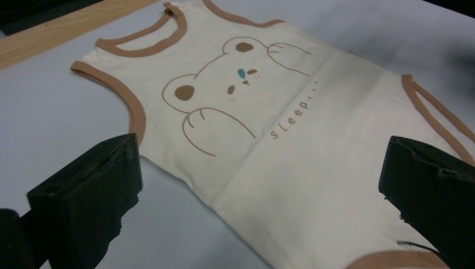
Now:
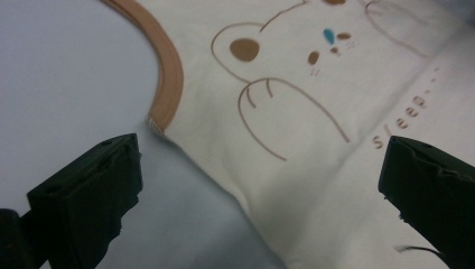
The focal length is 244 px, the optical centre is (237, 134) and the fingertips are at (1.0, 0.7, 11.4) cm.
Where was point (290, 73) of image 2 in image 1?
[216, 102]
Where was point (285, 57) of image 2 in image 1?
[212, 93]
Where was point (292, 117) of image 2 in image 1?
[218, 129]
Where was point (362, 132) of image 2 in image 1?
[264, 130]
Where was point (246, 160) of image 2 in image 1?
[189, 159]
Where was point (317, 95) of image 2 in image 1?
[234, 113]
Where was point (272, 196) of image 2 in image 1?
[207, 177]
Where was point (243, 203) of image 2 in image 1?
[189, 183]
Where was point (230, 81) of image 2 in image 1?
[176, 114]
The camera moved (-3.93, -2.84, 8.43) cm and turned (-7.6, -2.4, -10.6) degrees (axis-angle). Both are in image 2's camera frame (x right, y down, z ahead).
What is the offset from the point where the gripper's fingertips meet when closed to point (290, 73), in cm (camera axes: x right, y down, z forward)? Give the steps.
Match in image 1: (216, 102)
Lens distortion: small
Corrected for the turn = (216, 102) rotated by (7.6, 2.4, 10.6) degrees = (235, 66)
Parallax in x = 235 - 290 = -55 px
Pixels from centre = 235 - 237 = -2 px
Depth = (focal length × move right - pixels from centre × move ahead) / parallax = (244 × (-3.93) - (-2) × 8.43) / (-55) = (-958.92 - (-16.86)) / (-55) = -942.06 / (-55) = 17.1 cm
Right of the camera = (x - centre x) × depth / focal length = (290 - 237) × 17.1 / 244 = 3.7 cm
Down from the camera = (y - centre y) × depth / focal length = (73 - 134) × 17.1 / 244 = -4.3 cm
Offset = (right, down, depth) - fingertips = (3.7, -4.3, 17.1) - (1.0, 0.7, 11.4) = (2.7, -5.0, 5.7) cm
Would the fingertips close on that exact spot? no
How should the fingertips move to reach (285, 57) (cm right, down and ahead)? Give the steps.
Match in image 1: (212, 93)
Lens distortion: small
Corrected for the turn = (212, 93) rotated by (7.6, 2.4, 10.6) degrees = (233, 56)
Parallax in x = 233 - 285 = -52 px
Pixels from centre = 233 - 237 = -4 px
Depth = (focal length × move right - pixels from centre × move ahead) / parallax = (244 × (-3.93) - (-4) × 8.43) / (-52) = (-958.92 - (-33.72)) / (-52) = -925.2 / (-52) = 17.8 cm
Right of the camera = (x - centre x) × depth / focal length = (285 - 237) × 17.8 / 244 = 3.5 cm
Down from the camera = (y - centre y) × depth / focal length = (57 - 134) × 17.8 / 244 = -5.6 cm
Offset = (right, down, depth) - fingertips = (3.5, -5.6, 17.8) - (1.0, 0.7, 11.4) = (2.5, -6.3, 6.4) cm
Would the fingertips close on that exact spot? no
